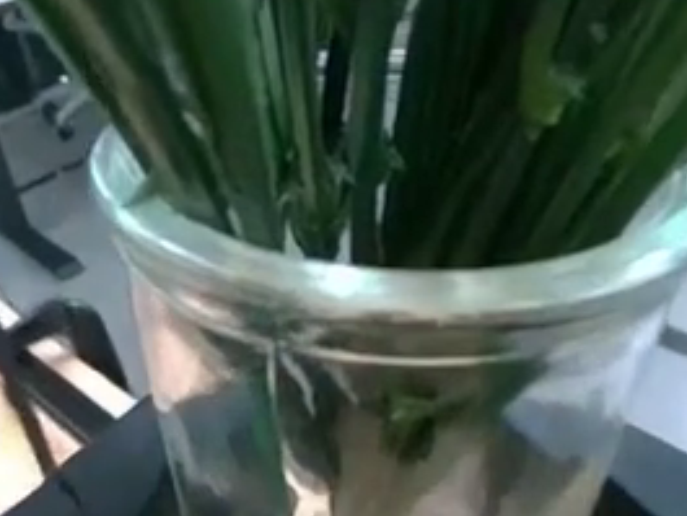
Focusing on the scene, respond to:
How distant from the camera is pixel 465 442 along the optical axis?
6.2 cm

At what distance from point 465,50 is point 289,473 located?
0.112ft

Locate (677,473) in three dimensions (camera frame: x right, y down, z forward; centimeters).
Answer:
(3.0, 1.9, 7.7)

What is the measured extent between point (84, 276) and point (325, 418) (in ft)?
7.86

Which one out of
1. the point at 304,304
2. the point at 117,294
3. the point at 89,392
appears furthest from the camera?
the point at 117,294

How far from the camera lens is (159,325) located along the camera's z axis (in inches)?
2.51

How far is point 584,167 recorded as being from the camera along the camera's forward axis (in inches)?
2.45

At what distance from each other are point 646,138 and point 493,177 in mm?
11

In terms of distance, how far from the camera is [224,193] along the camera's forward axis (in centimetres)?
6.2

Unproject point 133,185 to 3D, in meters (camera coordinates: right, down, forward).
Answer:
(-0.016, -0.006, 0.063)

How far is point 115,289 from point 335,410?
229.1 centimetres

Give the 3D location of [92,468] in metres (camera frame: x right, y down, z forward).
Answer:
(-0.023, 0.019, 0.075)

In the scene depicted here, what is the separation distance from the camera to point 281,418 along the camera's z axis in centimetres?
6.2

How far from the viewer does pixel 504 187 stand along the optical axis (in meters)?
0.06

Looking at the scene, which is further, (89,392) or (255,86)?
(89,392)

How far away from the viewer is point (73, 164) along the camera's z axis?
3.09m

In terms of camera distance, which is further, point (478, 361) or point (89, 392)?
point (89, 392)

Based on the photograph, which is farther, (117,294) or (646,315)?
(117,294)

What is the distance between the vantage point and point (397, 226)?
0.07 metres

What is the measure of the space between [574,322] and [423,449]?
1.4cm

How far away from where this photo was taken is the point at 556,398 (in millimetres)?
62

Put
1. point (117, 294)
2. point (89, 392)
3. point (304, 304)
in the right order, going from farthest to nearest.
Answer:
point (117, 294) > point (89, 392) > point (304, 304)
